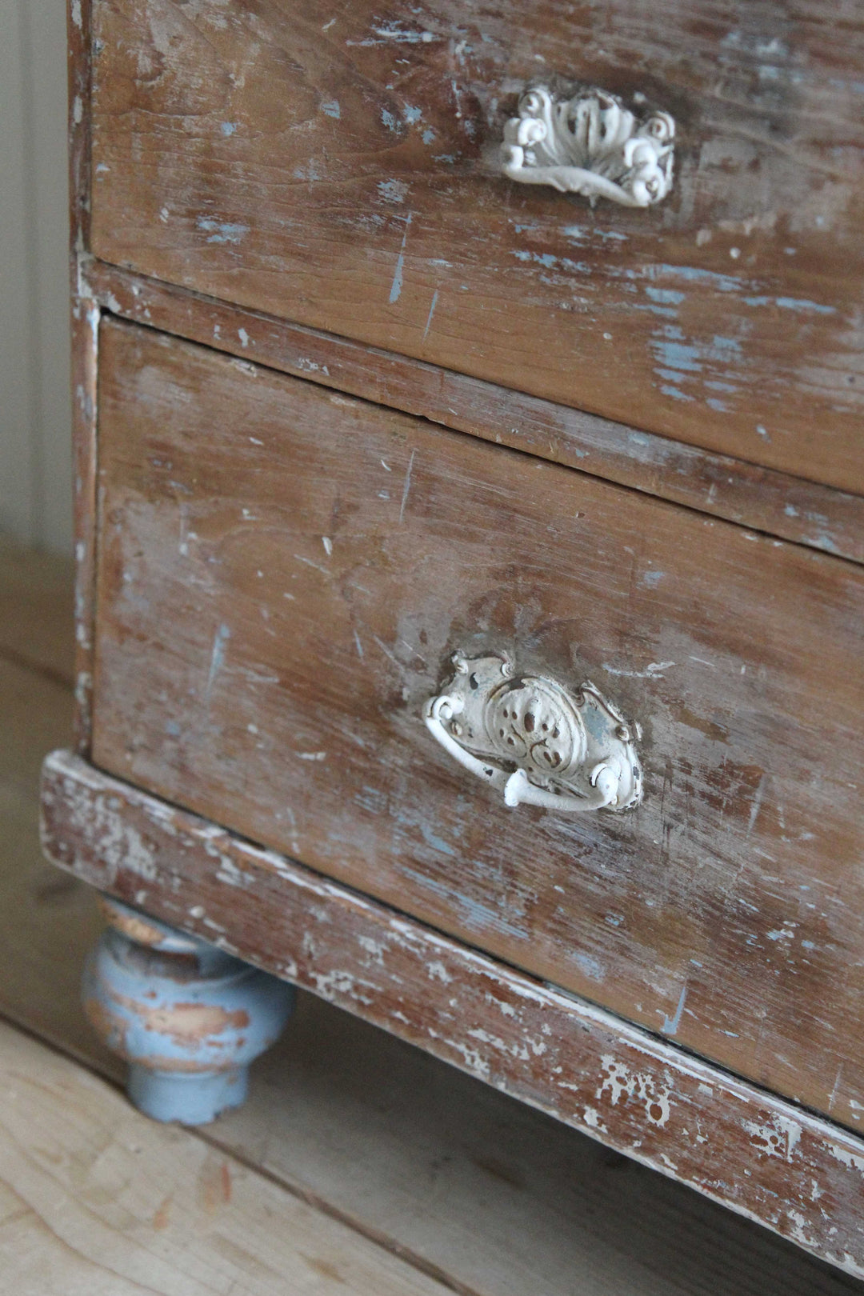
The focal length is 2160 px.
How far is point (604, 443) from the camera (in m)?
0.842
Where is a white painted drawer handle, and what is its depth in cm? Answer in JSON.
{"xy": [537, 739], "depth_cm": 88.4}
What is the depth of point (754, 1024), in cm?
88.4
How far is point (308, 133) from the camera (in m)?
0.873
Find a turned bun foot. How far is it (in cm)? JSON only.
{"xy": [179, 1016], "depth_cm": 107.6}
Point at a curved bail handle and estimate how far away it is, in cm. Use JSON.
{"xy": [517, 779], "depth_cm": 89.3}
